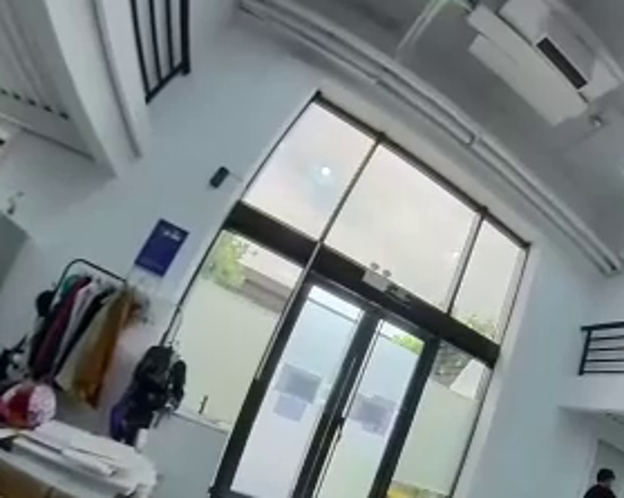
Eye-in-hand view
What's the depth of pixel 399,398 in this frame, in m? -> Approx. 3.36 metres.
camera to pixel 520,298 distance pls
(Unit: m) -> Approx. 3.97 metres.
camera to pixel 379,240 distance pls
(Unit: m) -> Approx. 4.01 metres.
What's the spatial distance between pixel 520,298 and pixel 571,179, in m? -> Approx. 2.25 metres.
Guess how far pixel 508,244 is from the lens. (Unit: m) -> Approx. 4.50 metres.
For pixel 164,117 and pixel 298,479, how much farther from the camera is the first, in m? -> Approx. 0.76 metres.
